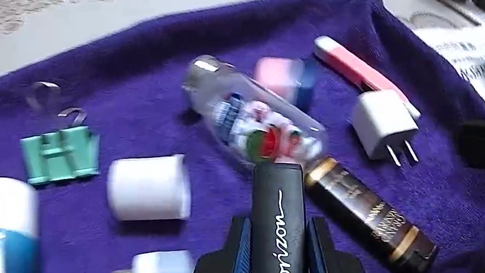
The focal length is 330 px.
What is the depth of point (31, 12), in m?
0.255
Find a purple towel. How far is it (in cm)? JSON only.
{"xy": [126, 76], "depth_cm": 19.0}
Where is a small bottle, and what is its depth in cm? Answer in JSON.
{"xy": [254, 122], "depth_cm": 14.9}
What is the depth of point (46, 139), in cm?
14.1
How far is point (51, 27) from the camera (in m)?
0.238
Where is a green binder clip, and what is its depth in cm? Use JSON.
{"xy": [66, 153], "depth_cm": 14.6}
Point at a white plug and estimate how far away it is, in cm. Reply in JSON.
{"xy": [382, 122], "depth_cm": 16.3}
